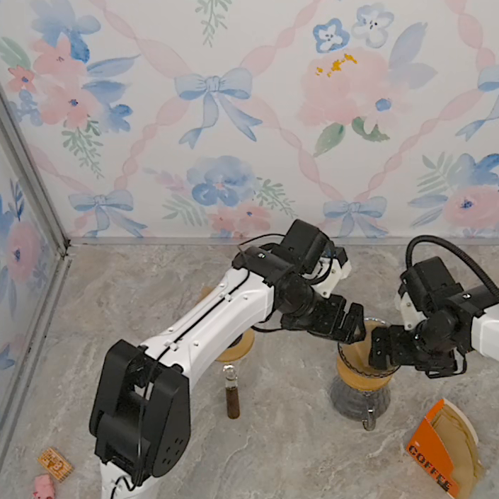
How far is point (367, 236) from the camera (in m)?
1.285
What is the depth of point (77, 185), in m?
1.160
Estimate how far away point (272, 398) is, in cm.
98.7
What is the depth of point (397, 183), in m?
1.164
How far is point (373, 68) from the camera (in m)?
0.971
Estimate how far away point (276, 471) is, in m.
0.897
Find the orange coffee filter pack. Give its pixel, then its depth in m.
(446, 447), 0.865 m
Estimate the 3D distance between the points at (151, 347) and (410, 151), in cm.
77.5
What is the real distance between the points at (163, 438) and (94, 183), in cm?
79.7
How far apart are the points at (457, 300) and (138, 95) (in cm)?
71.8
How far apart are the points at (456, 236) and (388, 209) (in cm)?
19.2
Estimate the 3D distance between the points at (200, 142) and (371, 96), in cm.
35.2
